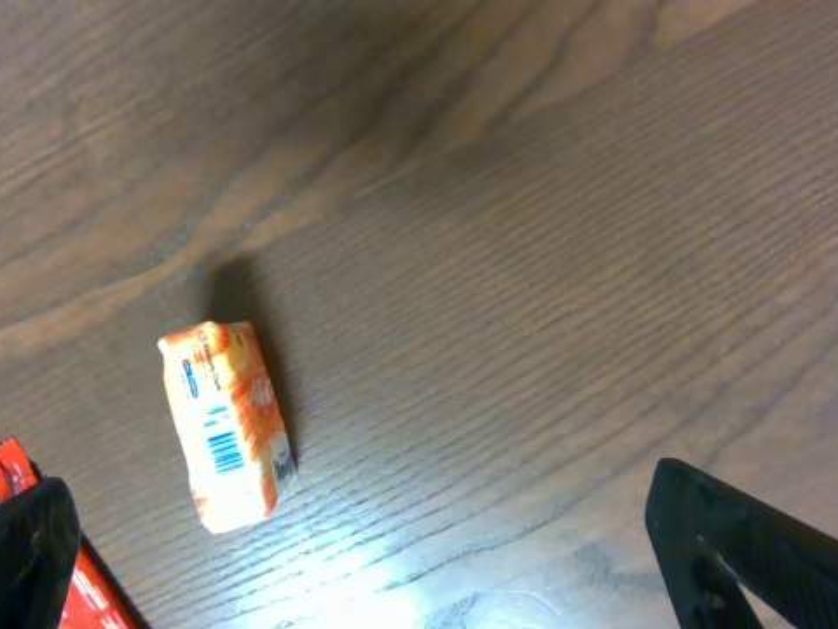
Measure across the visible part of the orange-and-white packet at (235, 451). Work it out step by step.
Actual span: about 7.5 cm
Endpoints: (203, 323), (254, 523)
Apparent span = sqrt((254 - 203)^2 + (523 - 323)^2) = 206 px
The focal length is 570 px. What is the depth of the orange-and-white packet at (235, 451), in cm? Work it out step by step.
Depth = focal length * actual span / apparent span = 570 * 7.5 / 206 = 20.8 cm
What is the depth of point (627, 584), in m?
0.24
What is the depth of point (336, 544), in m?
0.25
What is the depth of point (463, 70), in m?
0.25
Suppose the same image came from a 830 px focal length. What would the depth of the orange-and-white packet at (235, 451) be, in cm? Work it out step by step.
Depth = focal length * actual span / apparent span = 830 * 7.5 / 206 = 30.2 cm
